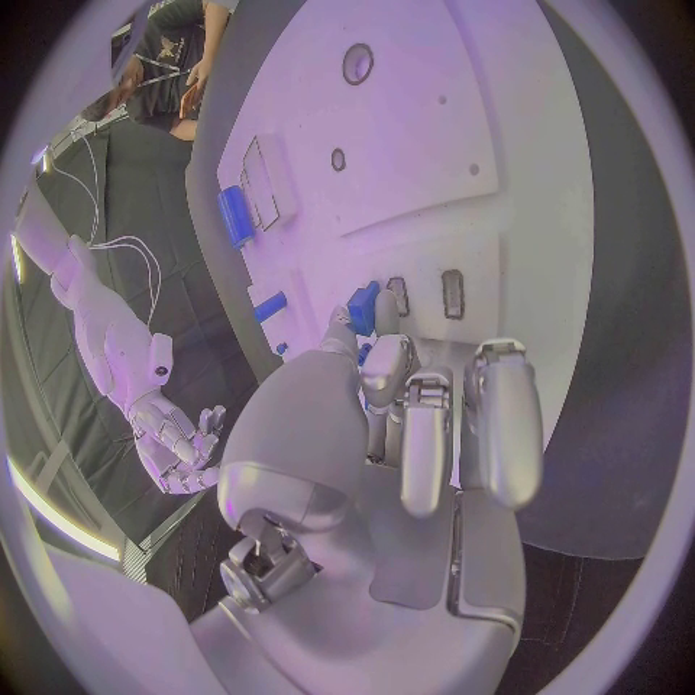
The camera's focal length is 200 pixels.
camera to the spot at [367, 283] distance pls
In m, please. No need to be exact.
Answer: Approximately 0.14 meters
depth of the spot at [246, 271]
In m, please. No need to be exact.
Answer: Approximately 0.31 meters
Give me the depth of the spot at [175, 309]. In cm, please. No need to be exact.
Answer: Approximately 70 centimeters
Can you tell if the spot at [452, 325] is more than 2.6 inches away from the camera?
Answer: Yes
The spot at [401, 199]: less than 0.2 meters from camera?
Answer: Yes
